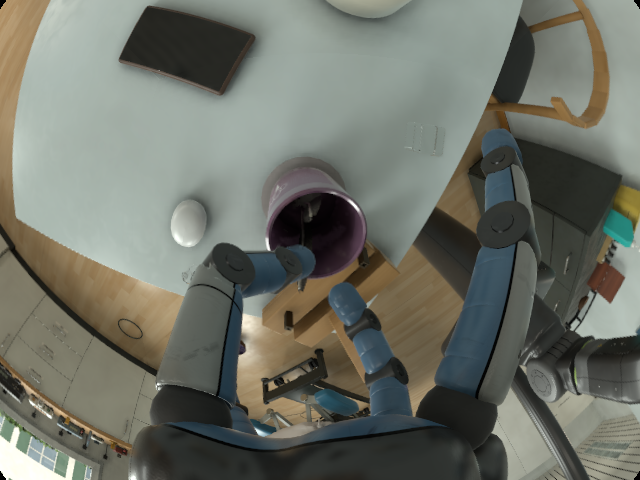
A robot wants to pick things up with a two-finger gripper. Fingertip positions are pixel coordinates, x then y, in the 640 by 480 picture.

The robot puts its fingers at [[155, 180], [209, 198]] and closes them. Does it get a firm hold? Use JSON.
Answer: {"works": false, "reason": "slips"}

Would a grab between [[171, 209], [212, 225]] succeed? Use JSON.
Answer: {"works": true}

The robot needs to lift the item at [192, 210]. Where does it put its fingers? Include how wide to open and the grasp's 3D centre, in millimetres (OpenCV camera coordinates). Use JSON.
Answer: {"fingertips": [[168, 213], [214, 227]], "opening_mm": 64, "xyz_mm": [-158, -24, 263]}

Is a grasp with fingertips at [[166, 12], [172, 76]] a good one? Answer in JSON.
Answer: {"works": false, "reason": "too_narrow"}

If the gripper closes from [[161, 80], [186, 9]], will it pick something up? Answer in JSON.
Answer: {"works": true}

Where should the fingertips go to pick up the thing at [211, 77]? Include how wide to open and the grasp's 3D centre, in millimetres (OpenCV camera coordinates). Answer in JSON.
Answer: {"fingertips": [[164, 81], [202, 13]], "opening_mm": 90, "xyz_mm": [-150, -211, 167]}

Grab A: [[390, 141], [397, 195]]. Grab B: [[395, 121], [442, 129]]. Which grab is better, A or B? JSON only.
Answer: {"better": "B", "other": "misses"}

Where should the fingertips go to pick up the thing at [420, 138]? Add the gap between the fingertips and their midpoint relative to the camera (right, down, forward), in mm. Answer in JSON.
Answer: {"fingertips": [[413, 110], [418, 164]], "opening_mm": 71, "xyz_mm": [119, -126, 259]}

